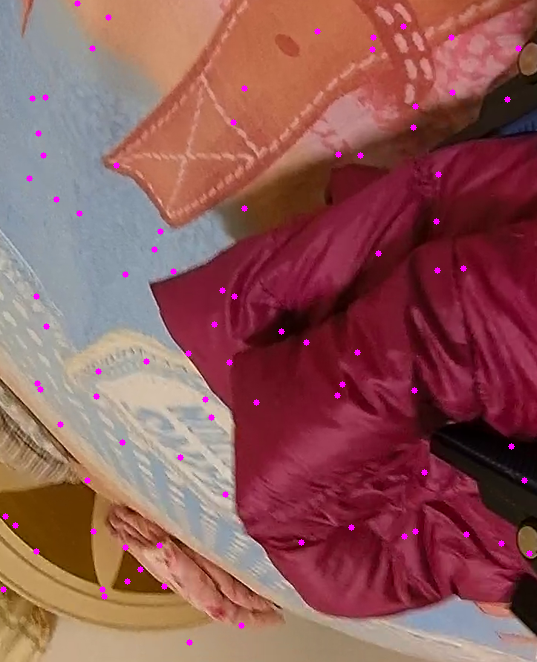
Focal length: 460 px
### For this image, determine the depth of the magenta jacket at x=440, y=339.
Depth: 8.6 cm.

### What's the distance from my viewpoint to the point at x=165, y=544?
About 120.1 cm from the camera.

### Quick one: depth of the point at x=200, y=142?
It's 19.8 cm away.

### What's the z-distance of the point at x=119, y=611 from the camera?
About 154.3 cm.

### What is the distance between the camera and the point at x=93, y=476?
Maybe 135.1 cm.

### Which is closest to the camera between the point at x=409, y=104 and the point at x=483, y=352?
The point at x=483, y=352 is in front.

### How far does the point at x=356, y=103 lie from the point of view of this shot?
The depth is 14.4 cm.

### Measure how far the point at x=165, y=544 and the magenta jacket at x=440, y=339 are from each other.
approx 131.9 cm

